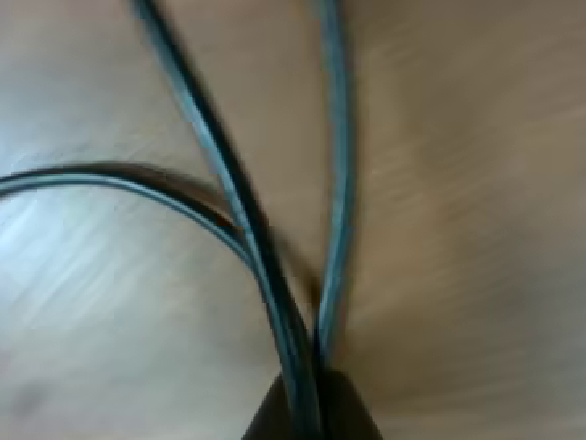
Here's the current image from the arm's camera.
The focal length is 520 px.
depth at the spot at 461,413 (cm): 10
Distance (the spot at 461,413, the spot at 57,5) (cm): 11
the spot at 57,5 depth value (cm): 10
point-to-point distance the spot at 213,200–the spot at 105,189 (cm): 2
the spot at 213,200 z-depth (cm): 10
the spot at 189,176 to the spot at 153,60 straight line (cm): 2
the spot at 115,126 depth estimate (cm): 10
